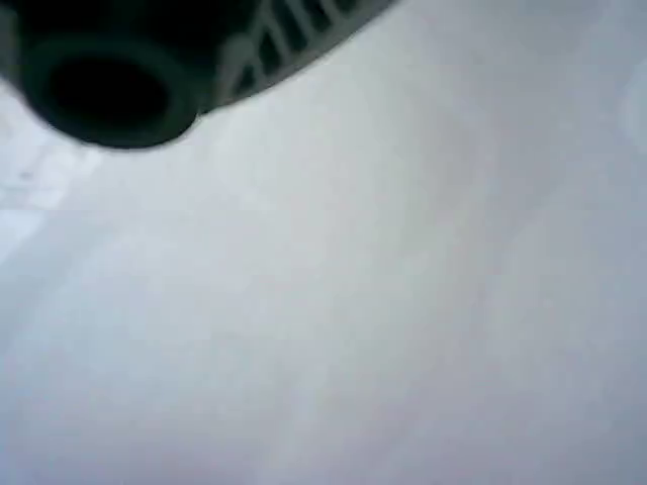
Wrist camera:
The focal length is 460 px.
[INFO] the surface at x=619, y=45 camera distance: 20.1 centimeters.
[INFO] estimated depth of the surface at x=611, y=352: 25.0 centimeters.
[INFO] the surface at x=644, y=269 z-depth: 23.4 centimeters.
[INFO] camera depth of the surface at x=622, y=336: 24.7 centimeters.
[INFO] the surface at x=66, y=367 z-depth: 25.4 centimeters.
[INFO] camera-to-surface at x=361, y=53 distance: 20.2 centimeters.
